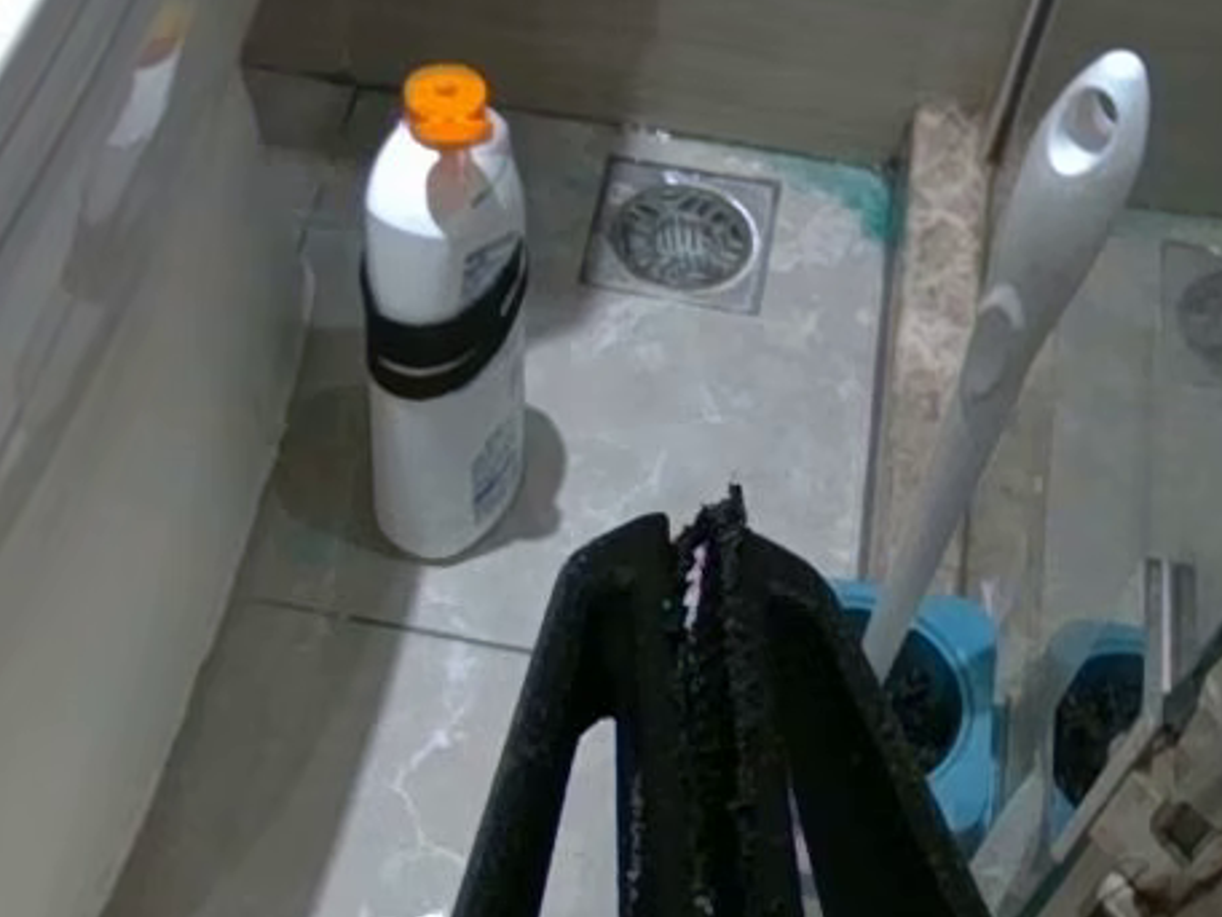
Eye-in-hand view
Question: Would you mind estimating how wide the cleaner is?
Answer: Close to 0.068 m.

